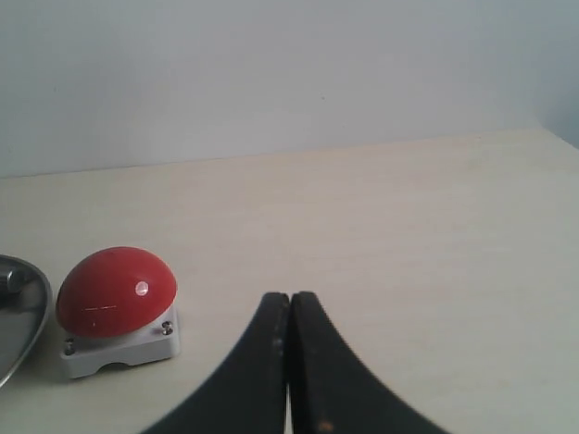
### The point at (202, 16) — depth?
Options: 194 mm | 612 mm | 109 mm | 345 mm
612 mm

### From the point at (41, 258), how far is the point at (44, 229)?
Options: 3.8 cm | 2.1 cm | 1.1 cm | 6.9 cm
6.9 cm

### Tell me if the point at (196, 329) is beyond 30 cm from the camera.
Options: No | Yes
Yes

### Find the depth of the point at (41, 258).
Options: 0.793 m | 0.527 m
0.527 m

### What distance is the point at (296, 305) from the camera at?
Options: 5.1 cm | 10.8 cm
10.8 cm

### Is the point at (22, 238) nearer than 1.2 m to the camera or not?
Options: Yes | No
Yes

